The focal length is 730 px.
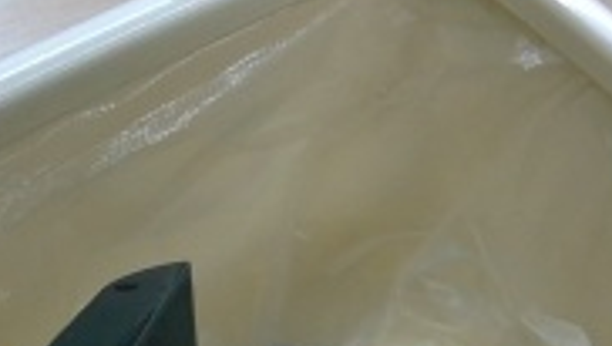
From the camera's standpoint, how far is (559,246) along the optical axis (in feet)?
0.544

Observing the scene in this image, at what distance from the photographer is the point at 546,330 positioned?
181 mm

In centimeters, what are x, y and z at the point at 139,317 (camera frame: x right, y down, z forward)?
(-1.9, 1.7, 8.4)

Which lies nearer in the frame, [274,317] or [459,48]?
[459,48]

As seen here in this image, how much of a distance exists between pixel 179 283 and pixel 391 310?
0.446ft

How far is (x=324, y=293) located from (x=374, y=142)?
0.181ft

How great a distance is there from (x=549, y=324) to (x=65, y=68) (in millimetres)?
128

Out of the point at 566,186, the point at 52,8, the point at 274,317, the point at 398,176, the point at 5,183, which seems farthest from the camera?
the point at 52,8

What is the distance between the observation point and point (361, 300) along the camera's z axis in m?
0.220

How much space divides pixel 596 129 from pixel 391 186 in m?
0.064

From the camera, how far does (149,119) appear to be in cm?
14.0

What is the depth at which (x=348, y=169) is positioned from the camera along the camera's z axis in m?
0.193

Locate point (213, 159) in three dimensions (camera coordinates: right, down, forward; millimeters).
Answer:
(-20, -3, 166)

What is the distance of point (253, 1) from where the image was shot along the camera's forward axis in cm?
13.9

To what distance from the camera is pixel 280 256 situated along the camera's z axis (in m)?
0.205

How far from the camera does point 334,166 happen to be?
0.192 meters

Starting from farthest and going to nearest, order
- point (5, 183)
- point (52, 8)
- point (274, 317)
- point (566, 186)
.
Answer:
point (52, 8), point (274, 317), point (566, 186), point (5, 183)

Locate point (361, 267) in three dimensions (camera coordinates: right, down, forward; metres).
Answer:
(0.017, 0.028, 0.215)

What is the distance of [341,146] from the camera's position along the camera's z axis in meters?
0.187

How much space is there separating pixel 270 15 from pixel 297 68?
0.062 ft

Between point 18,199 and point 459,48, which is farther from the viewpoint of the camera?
point 459,48

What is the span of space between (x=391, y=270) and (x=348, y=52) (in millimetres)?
75

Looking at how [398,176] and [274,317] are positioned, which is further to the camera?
[274,317]
